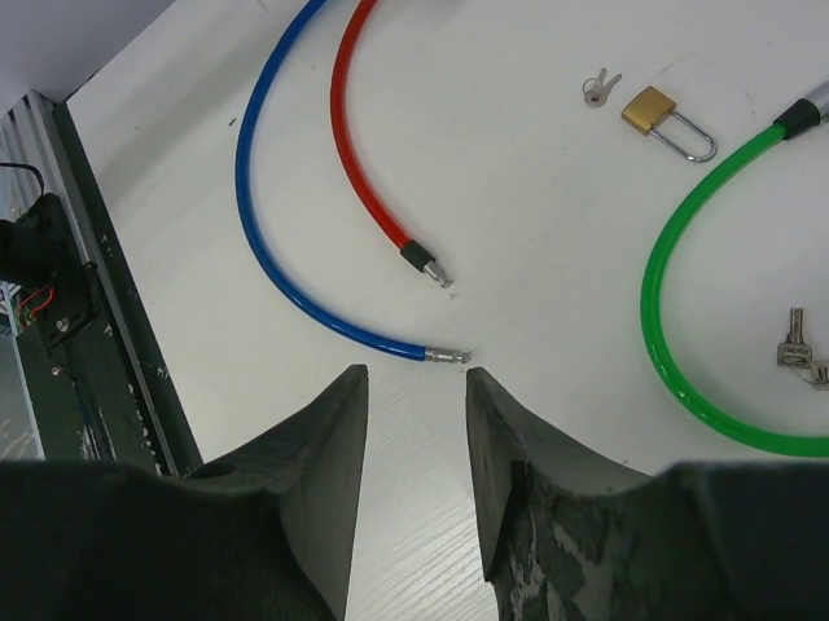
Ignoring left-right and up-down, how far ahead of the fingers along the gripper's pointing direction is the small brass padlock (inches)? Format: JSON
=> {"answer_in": 11.2}
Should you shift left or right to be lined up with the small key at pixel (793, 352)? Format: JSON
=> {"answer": "right"}
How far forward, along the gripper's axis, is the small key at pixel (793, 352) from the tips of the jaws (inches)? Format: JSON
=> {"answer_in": 4.1}
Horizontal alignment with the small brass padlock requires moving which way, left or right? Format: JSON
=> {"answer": "right"}
